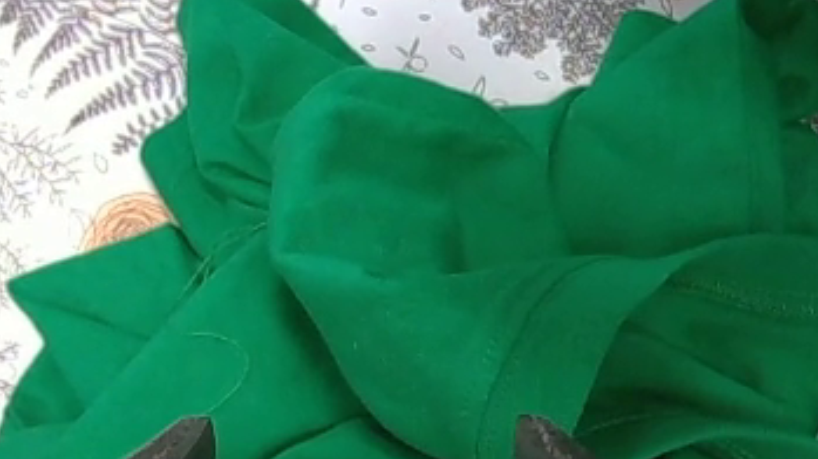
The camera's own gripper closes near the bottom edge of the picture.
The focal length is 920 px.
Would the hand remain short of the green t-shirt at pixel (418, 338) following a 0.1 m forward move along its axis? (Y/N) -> N
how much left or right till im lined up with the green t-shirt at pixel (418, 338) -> Right: 0.012 m
